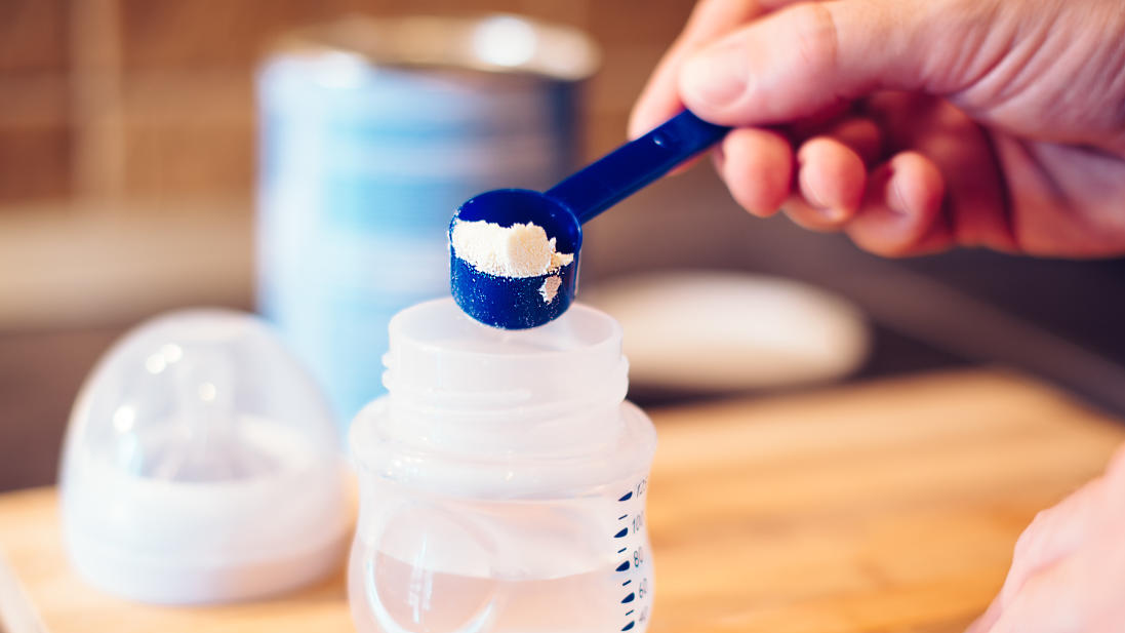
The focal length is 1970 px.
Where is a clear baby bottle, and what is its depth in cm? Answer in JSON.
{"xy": [501, 513], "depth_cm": 47.0}
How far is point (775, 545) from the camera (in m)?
0.576
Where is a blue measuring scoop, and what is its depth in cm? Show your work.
Pixel: (566, 221)
Endpoints: (461, 308), (695, 116)
Span in pixels = √((695 - 461)² + (308 - 116)²) = 303 px
Actual span ≈ 7.3 cm
Distance from the camera = focal length · actual span / span in pixels = 1970 · 7.3 / 303 = 47.5 cm
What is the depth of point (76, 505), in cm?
52.7
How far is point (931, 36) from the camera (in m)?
0.521
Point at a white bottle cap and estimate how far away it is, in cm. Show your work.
Pixel: (200, 466)
Endpoints: (167, 315), (233, 598)
Span in pixels = √((233 - 167)² + (598 - 315)²) = 291 px
Actual span ≈ 7.8 cm
Distance from the camera = focal length · actual span / span in pixels = 1970 · 7.8 / 291 = 52.8 cm
